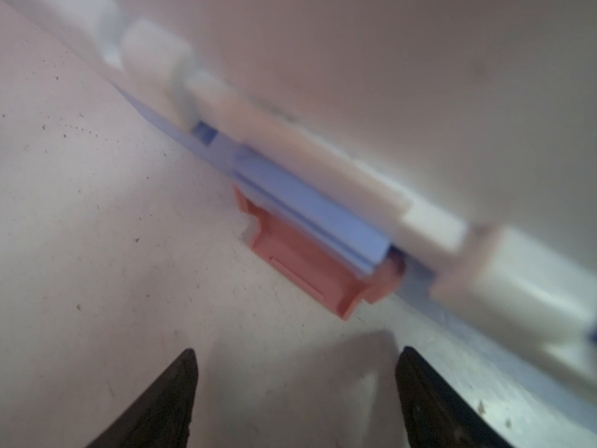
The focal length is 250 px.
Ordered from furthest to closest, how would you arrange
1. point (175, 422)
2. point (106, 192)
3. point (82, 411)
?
point (106, 192), point (82, 411), point (175, 422)

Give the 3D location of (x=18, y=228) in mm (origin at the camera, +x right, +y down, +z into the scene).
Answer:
(-141, 2, 126)

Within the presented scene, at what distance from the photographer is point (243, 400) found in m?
0.10

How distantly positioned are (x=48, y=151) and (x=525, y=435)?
0.811 ft

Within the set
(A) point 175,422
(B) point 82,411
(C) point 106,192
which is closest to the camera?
(A) point 175,422

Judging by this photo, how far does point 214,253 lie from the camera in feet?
0.38

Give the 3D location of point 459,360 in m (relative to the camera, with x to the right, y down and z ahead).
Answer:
(0.062, 0.049, 0.100)

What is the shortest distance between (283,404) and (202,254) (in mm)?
67

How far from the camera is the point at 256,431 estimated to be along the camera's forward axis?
0.10 m

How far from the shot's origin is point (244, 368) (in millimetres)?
103

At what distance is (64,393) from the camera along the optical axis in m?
0.10

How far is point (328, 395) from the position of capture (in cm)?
9.9

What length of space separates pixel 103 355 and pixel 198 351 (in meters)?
0.04

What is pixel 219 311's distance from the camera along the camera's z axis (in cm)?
11.0

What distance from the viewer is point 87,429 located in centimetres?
10.0

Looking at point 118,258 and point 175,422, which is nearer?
point 175,422

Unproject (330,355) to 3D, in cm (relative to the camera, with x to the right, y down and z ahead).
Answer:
(1.3, 4.9, 10.3)

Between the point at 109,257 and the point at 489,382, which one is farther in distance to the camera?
the point at 109,257

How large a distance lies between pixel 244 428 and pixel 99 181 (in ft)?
0.42

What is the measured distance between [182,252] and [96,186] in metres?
0.06

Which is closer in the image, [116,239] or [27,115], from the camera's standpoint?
[116,239]

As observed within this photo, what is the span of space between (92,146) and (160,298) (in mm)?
90

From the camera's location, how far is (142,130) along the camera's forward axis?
0.14m
